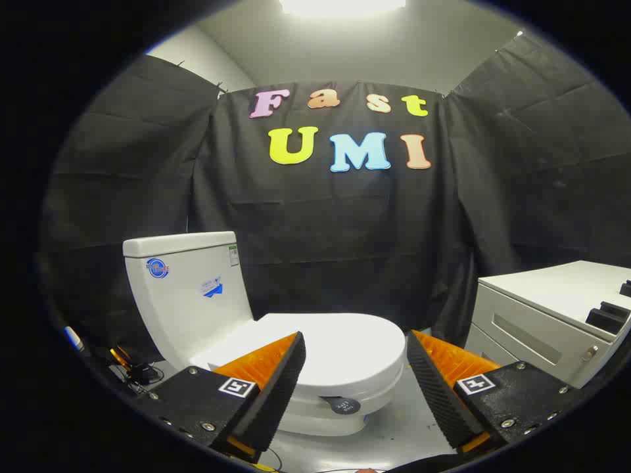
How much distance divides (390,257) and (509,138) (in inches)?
39.06

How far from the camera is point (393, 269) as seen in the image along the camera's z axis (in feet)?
3.613

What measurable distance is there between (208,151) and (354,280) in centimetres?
133.8

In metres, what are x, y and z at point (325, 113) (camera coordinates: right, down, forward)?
(0.021, -0.978, 1.276)

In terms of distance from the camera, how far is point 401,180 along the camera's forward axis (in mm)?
1136

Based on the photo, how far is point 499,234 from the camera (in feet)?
2.283

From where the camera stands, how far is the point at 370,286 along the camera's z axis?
1.105 meters

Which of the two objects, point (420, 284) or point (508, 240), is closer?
point (508, 240)

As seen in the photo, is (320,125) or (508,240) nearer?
(508,240)

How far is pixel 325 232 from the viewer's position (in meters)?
1.161

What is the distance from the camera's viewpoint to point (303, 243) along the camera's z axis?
3.827ft

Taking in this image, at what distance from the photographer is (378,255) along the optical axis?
1.115 m

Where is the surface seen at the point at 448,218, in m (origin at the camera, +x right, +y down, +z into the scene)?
(0.731, -0.125, 1.030)

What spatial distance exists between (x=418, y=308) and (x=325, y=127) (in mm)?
1438

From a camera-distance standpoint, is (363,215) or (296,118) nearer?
(363,215)

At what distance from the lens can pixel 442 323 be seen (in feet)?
3.129

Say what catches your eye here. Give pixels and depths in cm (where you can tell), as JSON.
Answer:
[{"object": "white tank", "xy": [185, 295], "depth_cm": 40.4}, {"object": "black cloth wall", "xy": [353, 249], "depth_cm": 113.2}, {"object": "small dark round tag", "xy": [344, 405]}, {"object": "toilet lid", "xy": [340, 345]}, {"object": "white cabinet", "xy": [550, 322]}, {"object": "bright ceiling light", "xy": [343, 5]}]

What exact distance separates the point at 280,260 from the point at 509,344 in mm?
1091
